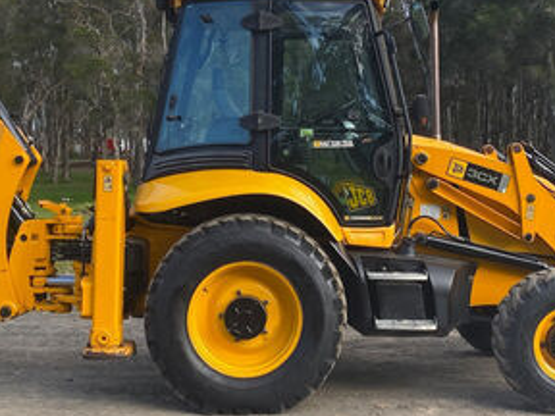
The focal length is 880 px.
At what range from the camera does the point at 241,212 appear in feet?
19.1

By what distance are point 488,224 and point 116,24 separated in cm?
2451

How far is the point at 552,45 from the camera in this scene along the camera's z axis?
33.8 m

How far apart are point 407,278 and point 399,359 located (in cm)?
169

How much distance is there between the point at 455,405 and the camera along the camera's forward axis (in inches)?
231

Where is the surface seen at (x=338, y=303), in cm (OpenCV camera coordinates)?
(37, 58, 546)

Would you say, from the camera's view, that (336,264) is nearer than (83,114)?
Yes

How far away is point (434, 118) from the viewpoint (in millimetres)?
5600

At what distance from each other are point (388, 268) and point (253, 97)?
1.42 metres

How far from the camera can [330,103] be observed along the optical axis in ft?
18.8

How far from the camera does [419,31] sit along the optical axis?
524cm

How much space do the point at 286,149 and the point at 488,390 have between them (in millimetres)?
2233

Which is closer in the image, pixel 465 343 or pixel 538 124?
pixel 465 343

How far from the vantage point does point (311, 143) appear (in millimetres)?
5731

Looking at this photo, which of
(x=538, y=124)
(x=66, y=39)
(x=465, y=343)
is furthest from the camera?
(x=538, y=124)

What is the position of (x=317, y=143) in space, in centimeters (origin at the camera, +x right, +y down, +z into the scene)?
(26, -42, 573)

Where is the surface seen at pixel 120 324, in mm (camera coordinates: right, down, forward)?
(-991, 732, 5729)

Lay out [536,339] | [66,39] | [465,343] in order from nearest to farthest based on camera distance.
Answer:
[536,339] → [465,343] → [66,39]

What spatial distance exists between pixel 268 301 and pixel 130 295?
1.02m

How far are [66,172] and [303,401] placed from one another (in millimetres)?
40048

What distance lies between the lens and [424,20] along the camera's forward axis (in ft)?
17.0

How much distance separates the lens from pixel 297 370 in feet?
18.1

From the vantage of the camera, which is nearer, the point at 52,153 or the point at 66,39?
the point at 66,39
